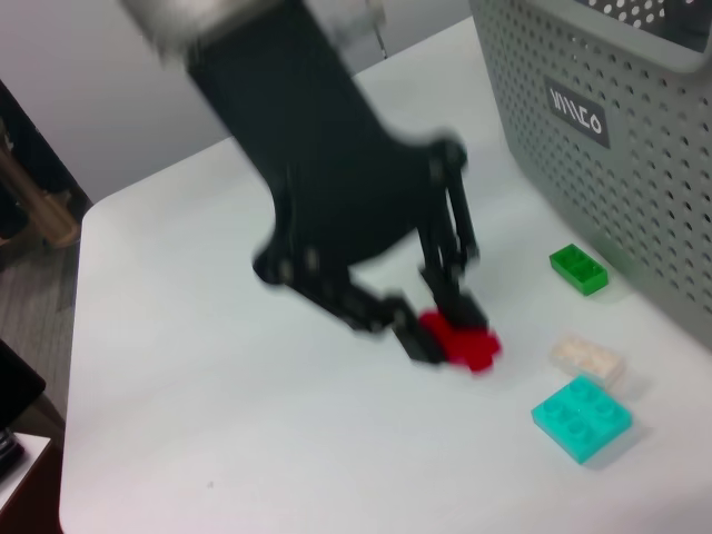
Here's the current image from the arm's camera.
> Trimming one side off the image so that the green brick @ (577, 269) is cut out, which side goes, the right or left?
right
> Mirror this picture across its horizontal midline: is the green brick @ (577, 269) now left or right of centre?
right
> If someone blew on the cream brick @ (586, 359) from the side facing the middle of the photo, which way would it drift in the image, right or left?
right
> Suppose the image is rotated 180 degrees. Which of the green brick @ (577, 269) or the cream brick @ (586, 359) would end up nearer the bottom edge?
the green brick
